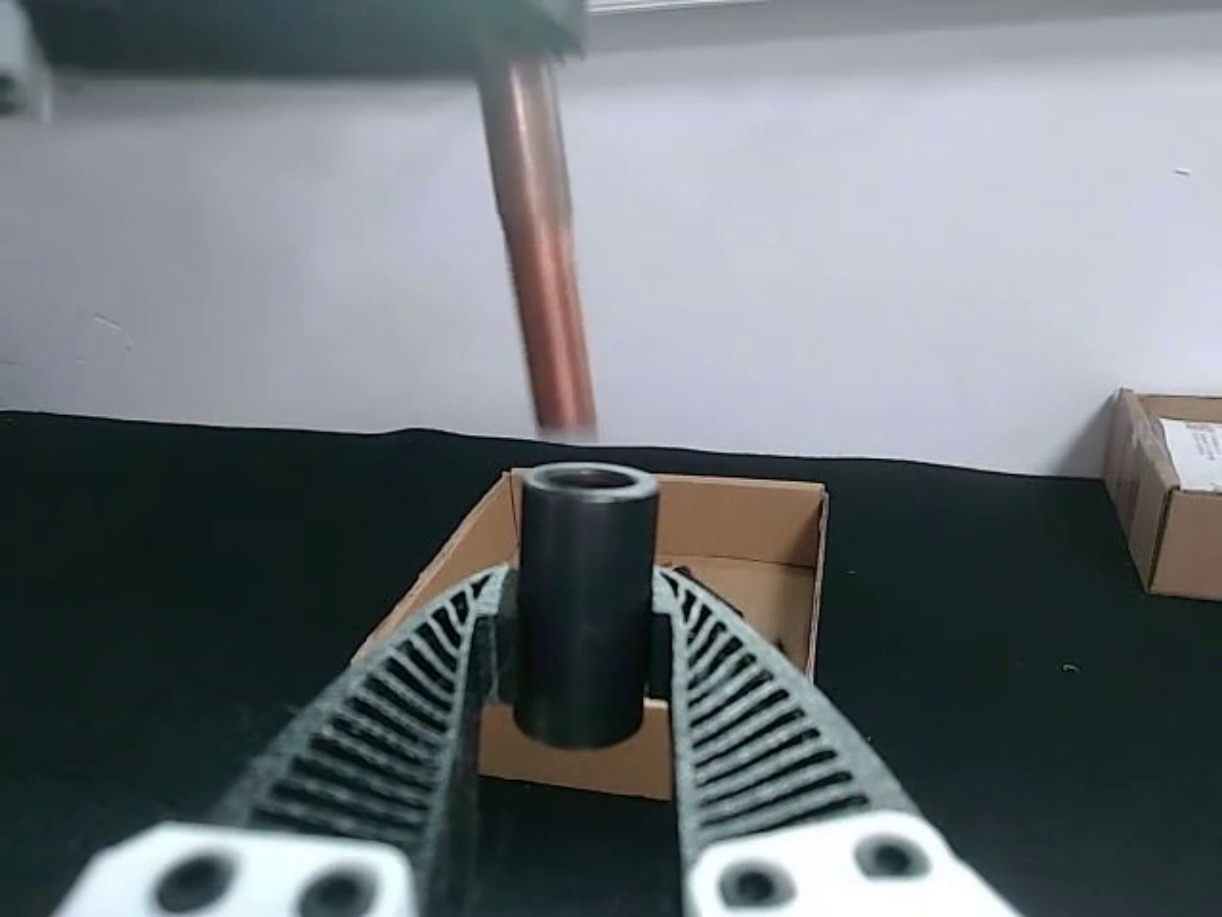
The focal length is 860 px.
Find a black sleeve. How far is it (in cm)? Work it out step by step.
Pixel: (583, 602)
Edge pixels: (570, 750), (582, 463)
Apparent span = sqrt((582 - 570)^2 + (750 - 463)^2) = 287 px
True span: about 4.0 cm
Depth = focal length * true span / apparent span = 860 * 4.0 / 287 = 12.0 cm
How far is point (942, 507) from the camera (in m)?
0.448
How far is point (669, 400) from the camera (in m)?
0.516
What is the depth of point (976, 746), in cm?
30.2
